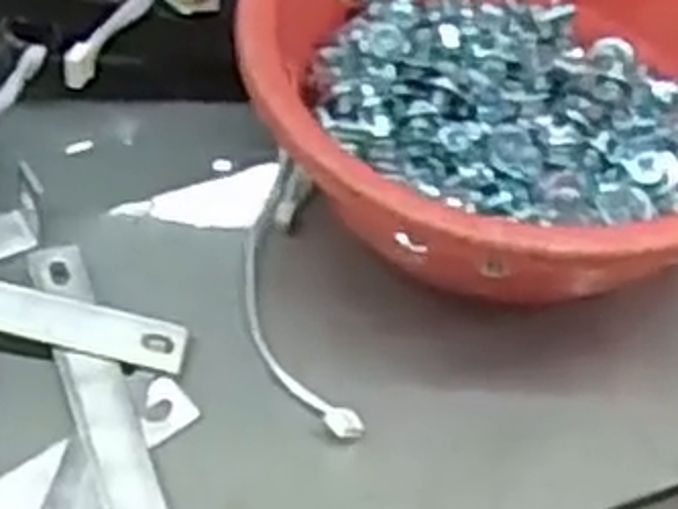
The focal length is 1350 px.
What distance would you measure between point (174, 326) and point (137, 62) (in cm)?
12.7

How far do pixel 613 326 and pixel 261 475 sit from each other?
0.129m

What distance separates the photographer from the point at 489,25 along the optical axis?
47.6cm

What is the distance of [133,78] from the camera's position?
503mm

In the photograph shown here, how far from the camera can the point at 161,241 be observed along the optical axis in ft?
1.450

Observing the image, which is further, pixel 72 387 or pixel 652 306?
pixel 652 306

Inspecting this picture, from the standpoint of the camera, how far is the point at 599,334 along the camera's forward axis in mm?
442

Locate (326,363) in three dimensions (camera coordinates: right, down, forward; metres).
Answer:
(-0.004, 0.034, 0.425)

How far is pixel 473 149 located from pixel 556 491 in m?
0.117

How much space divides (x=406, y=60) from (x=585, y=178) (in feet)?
0.238

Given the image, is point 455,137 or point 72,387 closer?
point 72,387

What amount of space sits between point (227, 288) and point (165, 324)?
25 millimetres

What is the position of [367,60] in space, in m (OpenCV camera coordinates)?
(0.009, -0.065, 0.454)

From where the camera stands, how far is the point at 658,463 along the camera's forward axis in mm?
412

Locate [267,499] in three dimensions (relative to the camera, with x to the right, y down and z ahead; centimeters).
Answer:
(-2.1, 7.1, 38.9)

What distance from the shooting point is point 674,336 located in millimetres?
441

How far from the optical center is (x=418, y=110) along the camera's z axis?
1.483ft

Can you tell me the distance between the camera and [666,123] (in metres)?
0.456

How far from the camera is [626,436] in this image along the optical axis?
1.370 ft
